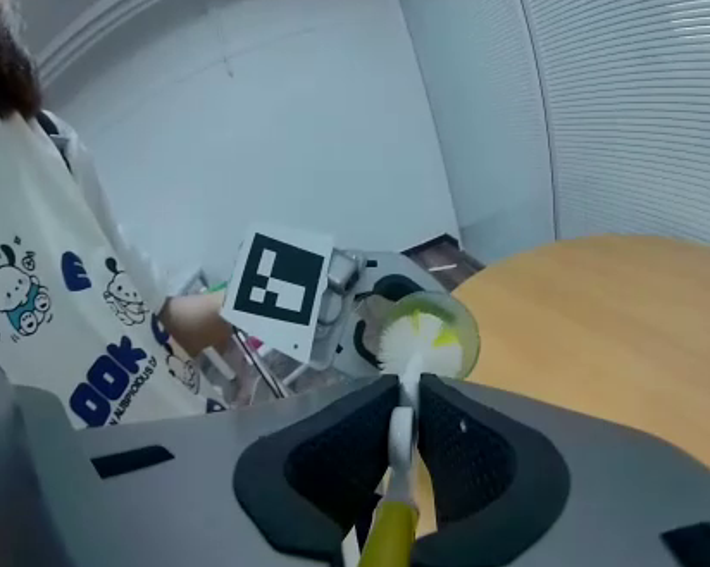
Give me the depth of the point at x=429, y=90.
Somewhere near 1439 millimeters.
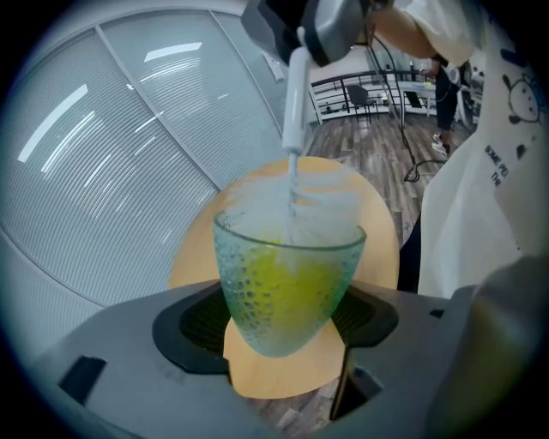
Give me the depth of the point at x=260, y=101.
Somewhere near 1052 millimeters.
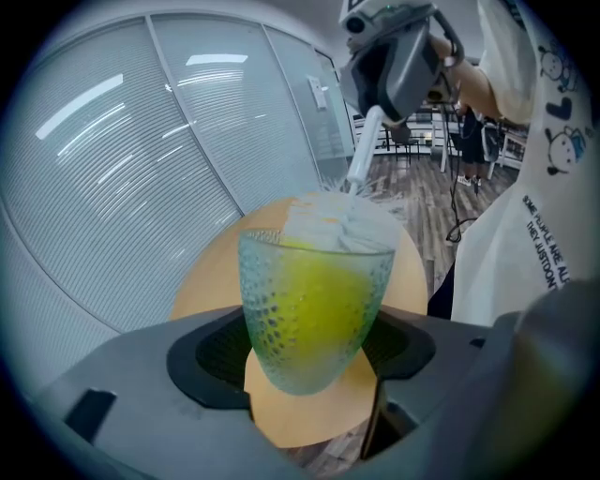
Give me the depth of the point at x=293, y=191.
Somewhere near 1285 millimeters.
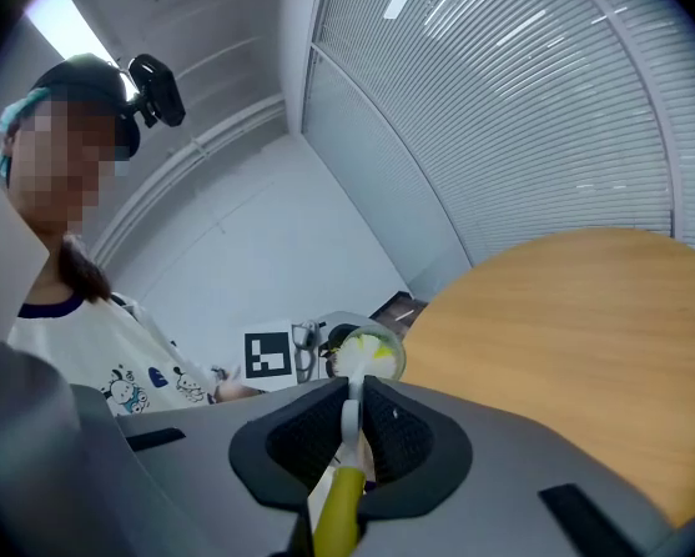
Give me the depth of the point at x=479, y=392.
Somewhere near 300 millimeters.
